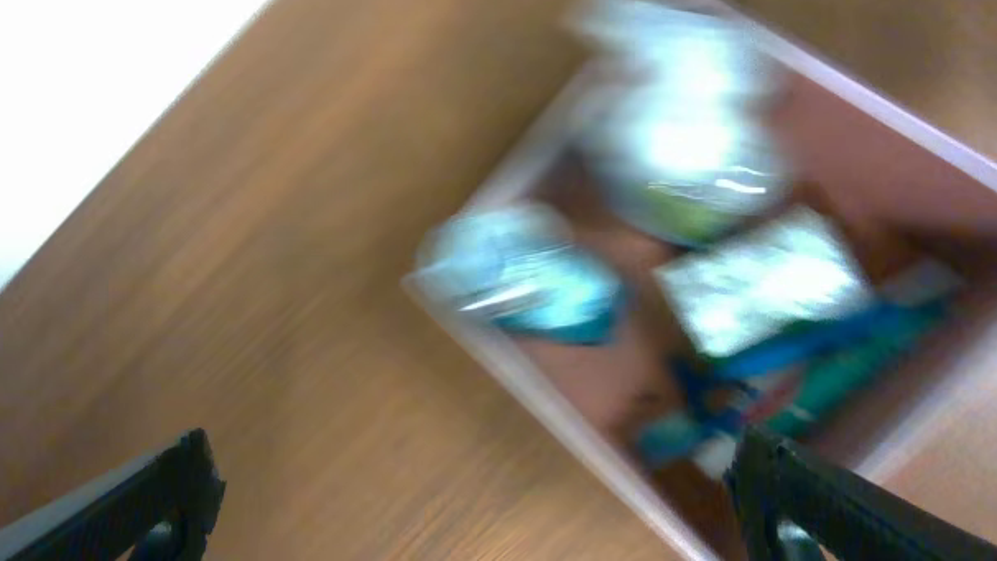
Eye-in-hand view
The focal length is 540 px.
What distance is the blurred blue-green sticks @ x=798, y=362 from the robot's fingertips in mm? 243 mm
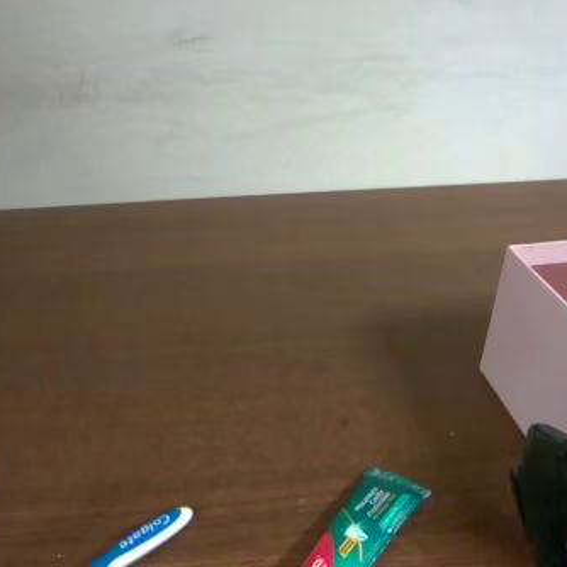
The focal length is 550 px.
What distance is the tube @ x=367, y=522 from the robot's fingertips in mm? 189 mm
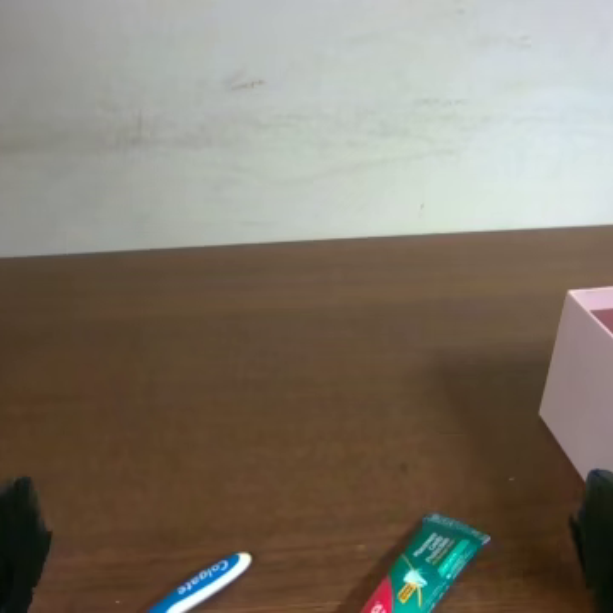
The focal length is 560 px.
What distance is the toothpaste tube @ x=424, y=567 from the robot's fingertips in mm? 189 mm
